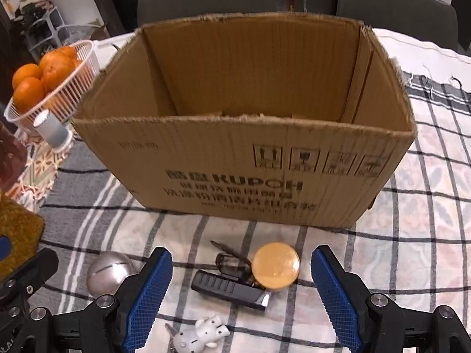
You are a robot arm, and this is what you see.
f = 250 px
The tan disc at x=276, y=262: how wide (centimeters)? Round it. The tan disc at x=276, y=262: about 4 cm.
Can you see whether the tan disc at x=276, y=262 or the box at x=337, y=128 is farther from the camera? The tan disc is more distant.
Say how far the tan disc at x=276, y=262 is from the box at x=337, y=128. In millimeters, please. It comes to 123 mm.
